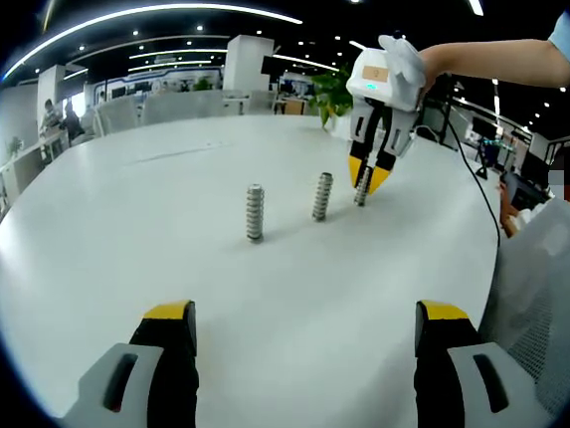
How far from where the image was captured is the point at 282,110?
4.142 m

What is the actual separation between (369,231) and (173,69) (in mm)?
6515

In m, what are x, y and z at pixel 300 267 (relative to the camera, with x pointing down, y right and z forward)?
(0.049, 0.014, 0.190)

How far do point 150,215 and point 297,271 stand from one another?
202 mm

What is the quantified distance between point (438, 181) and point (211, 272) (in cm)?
58.0

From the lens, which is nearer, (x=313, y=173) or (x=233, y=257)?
(x=233, y=257)

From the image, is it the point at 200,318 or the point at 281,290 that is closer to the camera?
the point at 200,318

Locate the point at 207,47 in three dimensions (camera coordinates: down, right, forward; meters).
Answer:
(-4.547, -2.244, 4.157)

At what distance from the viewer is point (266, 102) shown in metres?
3.093

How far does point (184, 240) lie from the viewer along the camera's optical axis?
207mm

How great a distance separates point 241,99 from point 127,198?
3.240 meters

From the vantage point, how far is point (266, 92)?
3012mm

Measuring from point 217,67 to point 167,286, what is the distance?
621.5cm

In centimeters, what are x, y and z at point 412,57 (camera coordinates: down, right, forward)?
(-14.6, 11.3, 12.6)

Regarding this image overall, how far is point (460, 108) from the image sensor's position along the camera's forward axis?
364.0 centimetres

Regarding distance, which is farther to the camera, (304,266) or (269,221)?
(269,221)

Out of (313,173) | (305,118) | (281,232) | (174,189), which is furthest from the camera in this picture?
(305,118)

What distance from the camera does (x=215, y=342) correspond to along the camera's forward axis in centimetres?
12.1

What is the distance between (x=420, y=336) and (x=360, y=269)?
4.71 inches

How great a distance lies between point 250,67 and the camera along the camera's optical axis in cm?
416.5

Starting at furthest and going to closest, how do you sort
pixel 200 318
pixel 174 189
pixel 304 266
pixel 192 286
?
1. pixel 174 189
2. pixel 304 266
3. pixel 192 286
4. pixel 200 318

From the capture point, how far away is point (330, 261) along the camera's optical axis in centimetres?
19.9

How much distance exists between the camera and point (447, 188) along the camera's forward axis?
16.70 inches
